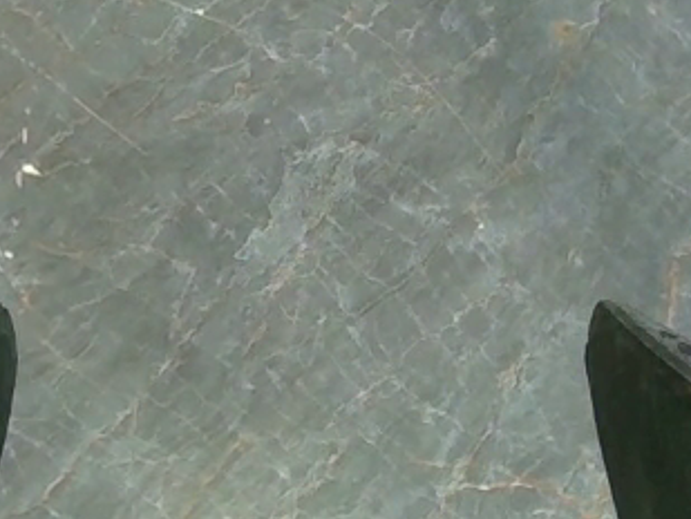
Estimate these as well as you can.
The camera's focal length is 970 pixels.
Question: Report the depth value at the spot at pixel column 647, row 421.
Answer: That's 12.5 cm.

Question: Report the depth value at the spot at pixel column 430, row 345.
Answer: That's 49.3 cm.

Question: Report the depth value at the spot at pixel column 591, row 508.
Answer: That's 49.9 cm.

